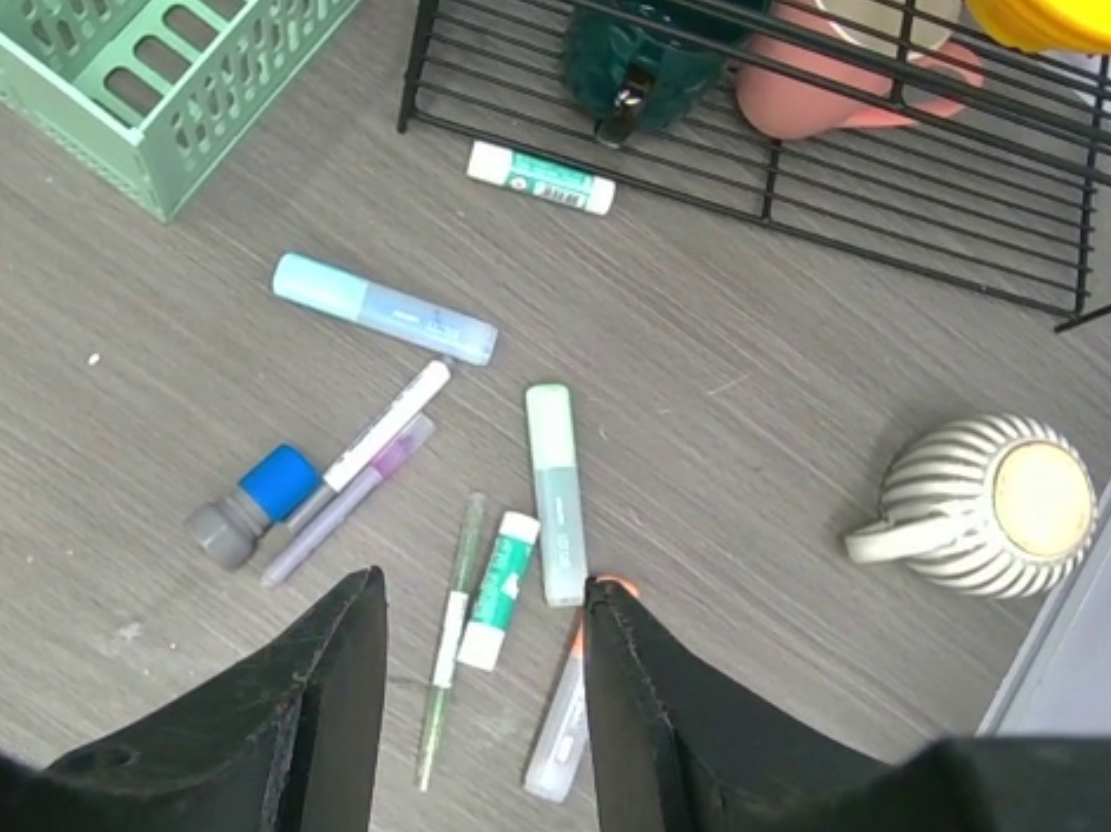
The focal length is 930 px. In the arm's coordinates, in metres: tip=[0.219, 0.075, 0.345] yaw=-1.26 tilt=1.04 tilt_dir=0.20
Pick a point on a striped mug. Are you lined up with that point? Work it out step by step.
Striped mug: at (987, 498)
Spot straight below the gripper: (370, 617)
Offset right in the picture ≈ 0.304 m
Offset up in the picture ≈ 0.062 m
Picture right, in the arm's axes = (cos(yaw), sin(yaw)) = (cos(-1.26), sin(-1.26)) = (0.306, -0.952)
Picture up, in the arm's axes = (-sin(yaw), cos(yaw)) = (0.952, 0.306)
Move = offset right × picture right + offset up × picture up = 0.304 × (0.306, -0.952) + 0.062 × (0.952, 0.306) = (0.152, -0.270) m
Goal = tip + move = (0.219, 0.075) + (0.152, -0.270) = (0.371, -0.195) m
Distance to move = √(0.152² + (-0.270)²) = 0.310 m
Lined up (within 0.02 m)? 0.310 ≥ 0.02, so no
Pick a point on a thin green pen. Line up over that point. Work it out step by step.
Thin green pen: at (463, 573)
Spot straight below the gripper: (370, 617)
Offset right in the picture ≈ 0.047 m
Offset up in the picture ≈ 0.023 m
Picture right, in the arm's axes = (cos(yaw), sin(yaw)) = (cos(-1.26), sin(-1.26)) = (0.306, -0.952)
Picture up, in the arm's axes = (-sin(yaw), cos(yaw)) = (0.952, 0.306)
Move = offset right × picture right + offset up × picture up = 0.047 × (0.306, -0.952) + 0.023 × (0.952, 0.306) = (0.036, -0.038) m
Goal = tip + move = (0.219, 0.075) + (0.036, -0.038) = (0.255, 0.037) m
Distance to move = √(0.036² + (-0.038)²) = 0.052 m
Lined up before the move (within 0.02 m)? 0.052 ≥ 0.02, so no
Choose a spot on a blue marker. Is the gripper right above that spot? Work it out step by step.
Blue marker: at (305, 284)
Spot straight below the gripper: (370, 617)
Offset right in the picture ≈ -0.040 m
Offset up in the picture ≈ 0.167 m
Picture right, in the arm's axes = (cos(yaw), sin(yaw)) = (cos(-1.26), sin(-1.26)) = (0.306, -0.952)
Picture up, in the arm's axes = (-sin(yaw), cos(yaw)) = (0.952, 0.306)
Move = offset right × picture right + offset up × picture up = -0.040 × (0.306, -0.952) + 0.167 × (0.952, 0.306) = (0.147, 0.089) m
Goal = tip + move = (0.219, 0.075) + (0.147, 0.089) = (0.366, 0.164) m
Distance to move = √(0.147² + 0.089²) = 0.172 m
Lined up (within 0.02 m)? 0.172 ≥ 0.02, so no
